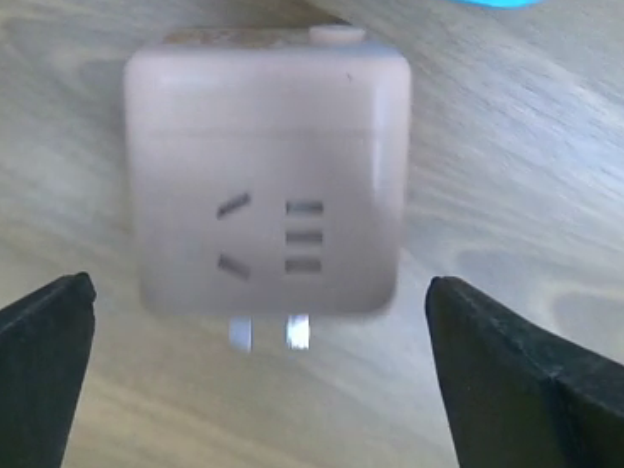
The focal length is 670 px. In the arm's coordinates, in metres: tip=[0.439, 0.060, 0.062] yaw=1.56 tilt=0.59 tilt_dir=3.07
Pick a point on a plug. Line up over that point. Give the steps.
Plug: at (268, 134)
Where the gripper would land: (260, 288)
Offset right in the picture ≈ 0.003 m
Offset up in the picture ≈ 0.037 m
Picture right, in the arm's axes = (cos(yaw), sin(yaw)) = (cos(1.56), sin(1.56)) = (0.011, 1.000)
Picture up, in the arm's axes = (-sin(yaw), cos(yaw)) = (-1.000, 0.011)
Move = offset right · picture right + offset up · picture up = 0.003 · (0.011, 1.000) + 0.037 · (-1.000, 0.011) = (-0.037, 0.003) m
Target = tip + move = (0.439, 0.060) + (-0.037, 0.003) = (0.402, 0.063) m
Distance to move = √((-0.037)² + 0.003²) = 0.037 m
Lined up to begin with (within 0.02 m)? 0.037 ≥ 0.02, so no
